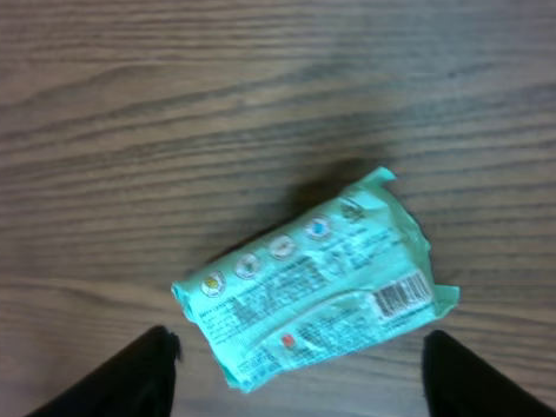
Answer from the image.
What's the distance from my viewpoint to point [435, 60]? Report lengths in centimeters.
Maybe 17.0 cm.
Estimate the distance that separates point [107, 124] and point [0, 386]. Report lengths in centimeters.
roughly 19.5 cm
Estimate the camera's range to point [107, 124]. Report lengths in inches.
Its depth is about 8.3 in.
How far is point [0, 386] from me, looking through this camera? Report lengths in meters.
It's 0.266 m away.
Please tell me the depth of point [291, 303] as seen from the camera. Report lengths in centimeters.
Around 18.4 cm.
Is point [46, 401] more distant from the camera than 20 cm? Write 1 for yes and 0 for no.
1
